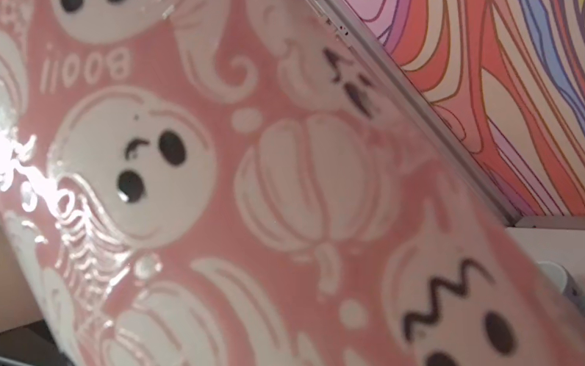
**Work out which of the surface at [242, 347] and the surface at [550, 219] is closer to the camera.**
The surface at [242, 347].

**What's the distance between the surface at [257, 90] and the surface at [242, 347]? Round it.**
4 cm.

**Depth of the surface at [43, 81] from the viewer? Round it.**
8 cm.

**Give me the range from the camera to the surface at [257, 90]. Round it.**
8 cm.

**Under 23 cm from the camera, the surface at [555, 19]? True or false?**
False.

**Which of these is closer to the viewer: the surface at [553, 167] or the surface at [225, 294]?**
The surface at [225, 294].

**Using depth, how far is the surface at [225, 294] from the surface at [555, 19]? Round it.**
58 cm.

